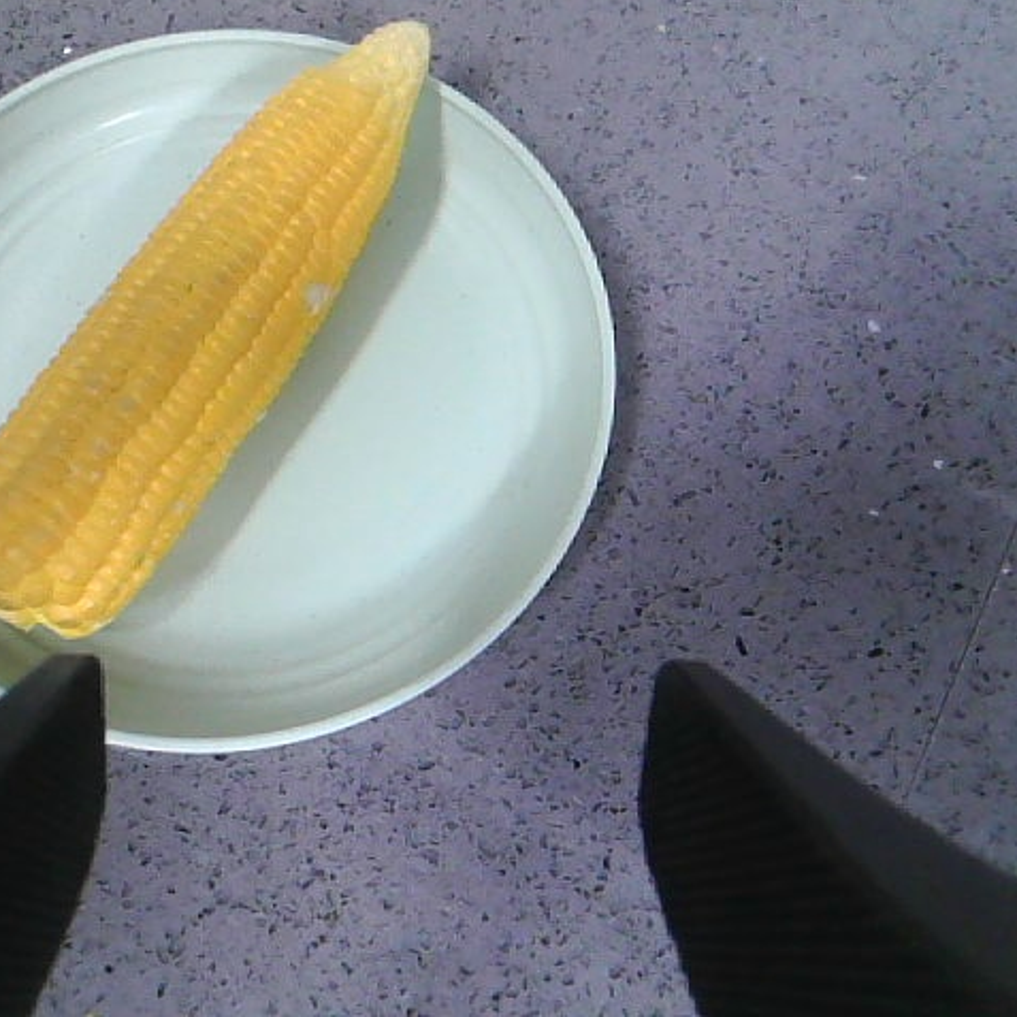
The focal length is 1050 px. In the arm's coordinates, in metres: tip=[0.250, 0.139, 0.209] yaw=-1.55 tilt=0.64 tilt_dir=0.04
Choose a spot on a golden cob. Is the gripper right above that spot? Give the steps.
Golden cob: pixel (65, 517)
Spot straight below the gripper: (378, 748)
Offset right in the picture: about -0.068 m
Offset up in the picture: about 0.046 m
Picture right, in the arm's axes = (cos(yaw), sin(yaw)) = (cos(-1.55), sin(-1.55)) = (0.021, -1.000)
Picture up, in the arm's axes = (-sin(yaw), cos(yaw)) = (1.000, 0.021)
Move = offset right * picture right + offset up * picture up = -0.068 * (0.021, -1.000) + 0.046 * (1.000, 0.021) = (0.045, 0.069) m
New position = tip + move = (0.250, 0.139) + (0.045, 0.069) = (0.295, 0.208) m
Distance to move = sqrt(0.045^2 + 0.069^2) = 0.082 m
Lined up (within 0.02 m)? 0.082 >= 0.02, so no
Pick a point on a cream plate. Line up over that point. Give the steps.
Cream plate: pixel (399, 506)
Spot straight below the gripper: (378, 748)
Offset right in the picture: about 0.004 m
Offset up in the picture: about 0.061 m
Picture right, in the arm's axes = (cos(yaw), sin(yaw)) = (cos(-1.55), sin(-1.55)) = (0.021, -1.000)
Picture up, in the arm's axes = (-sin(yaw), cos(yaw)) = (1.000, 0.021)
Move = offset right * picture right + offset up * picture up = 0.004 * (0.021, -1.000) + 0.061 * (1.000, 0.021) = (0.061, -0.003) m
New position = tip + move = (0.250, 0.139) + (0.061, -0.003) = (0.311, 0.136) m
Distance to move = sqrt(0.061^2 + (-0.003)^2) = 0.061 m
Lined up before moving (within 0.02 m)? 0.061 >= 0.02, so no
